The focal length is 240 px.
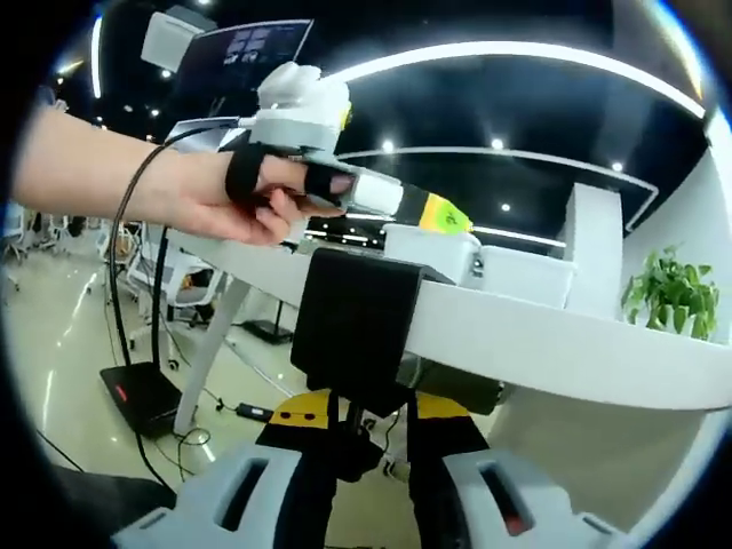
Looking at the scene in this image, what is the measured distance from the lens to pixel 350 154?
12.171 feet

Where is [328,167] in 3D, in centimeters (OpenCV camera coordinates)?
(-3.1, -7.0, 14.3)

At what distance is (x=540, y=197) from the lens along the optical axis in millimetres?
3022

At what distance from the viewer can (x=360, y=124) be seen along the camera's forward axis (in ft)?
9.690

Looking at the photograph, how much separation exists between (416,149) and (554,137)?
1893 millimetres

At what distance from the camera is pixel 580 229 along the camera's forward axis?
205.7 centimetres

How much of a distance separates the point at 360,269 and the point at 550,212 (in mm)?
4399

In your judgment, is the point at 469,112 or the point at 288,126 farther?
the point at 469,112

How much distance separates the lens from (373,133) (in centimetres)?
311.0

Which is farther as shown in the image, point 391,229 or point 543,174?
point 543,174

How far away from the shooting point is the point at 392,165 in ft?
12.575

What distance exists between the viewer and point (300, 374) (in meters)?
1.464

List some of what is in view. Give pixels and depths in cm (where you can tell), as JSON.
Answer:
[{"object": "black floor box", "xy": [137, 395]}, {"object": "black fixture", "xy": [360, 326], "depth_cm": 8.3}]

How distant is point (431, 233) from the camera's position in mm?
970

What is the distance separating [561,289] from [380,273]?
0.897 meters

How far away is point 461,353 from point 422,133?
340.7cm

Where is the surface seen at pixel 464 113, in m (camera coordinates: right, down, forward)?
(1.008, -1.861, 2.195)

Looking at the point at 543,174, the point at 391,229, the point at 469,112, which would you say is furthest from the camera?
the point at 543,174
